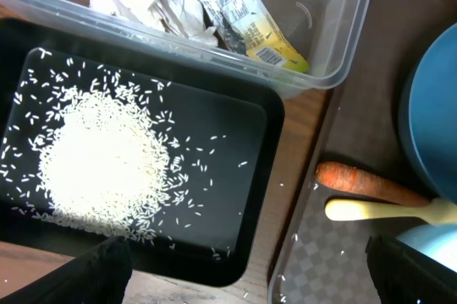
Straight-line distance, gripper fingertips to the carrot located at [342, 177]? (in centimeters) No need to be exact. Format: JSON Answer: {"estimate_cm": 20}
